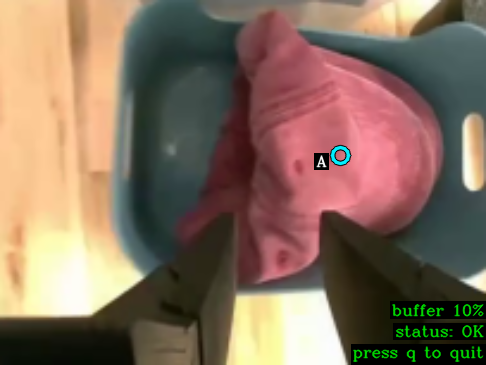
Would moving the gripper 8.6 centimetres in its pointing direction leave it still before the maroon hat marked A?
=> yes
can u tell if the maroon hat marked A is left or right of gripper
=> right
